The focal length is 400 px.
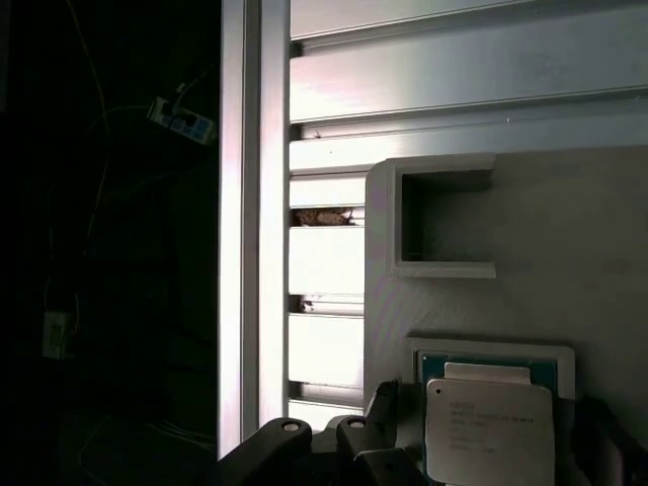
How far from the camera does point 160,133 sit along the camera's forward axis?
1159 mm

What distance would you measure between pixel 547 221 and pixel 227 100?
5.44 inches

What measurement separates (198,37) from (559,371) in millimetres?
1267

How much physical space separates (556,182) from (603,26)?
0.177 ft

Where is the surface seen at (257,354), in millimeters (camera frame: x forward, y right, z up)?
(178, -29, -46)

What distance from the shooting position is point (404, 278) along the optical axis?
14.8 cm

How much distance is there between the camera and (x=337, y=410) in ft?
0.534

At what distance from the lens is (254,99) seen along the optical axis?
17.6 centimetres

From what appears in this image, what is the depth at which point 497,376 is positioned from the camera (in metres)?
0.132

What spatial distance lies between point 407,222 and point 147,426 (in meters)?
1.267

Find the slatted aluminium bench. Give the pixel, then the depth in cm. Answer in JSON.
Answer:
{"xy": [324, 262], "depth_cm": 16.7}

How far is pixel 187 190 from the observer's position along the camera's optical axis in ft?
3.684

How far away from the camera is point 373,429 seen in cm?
11.2

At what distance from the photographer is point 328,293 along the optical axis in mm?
167

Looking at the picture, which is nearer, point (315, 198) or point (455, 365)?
point (455, 365)

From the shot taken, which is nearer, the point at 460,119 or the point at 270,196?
the point at 460,119

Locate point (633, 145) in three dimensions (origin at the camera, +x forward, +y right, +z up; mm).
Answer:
(123, 97, 33)
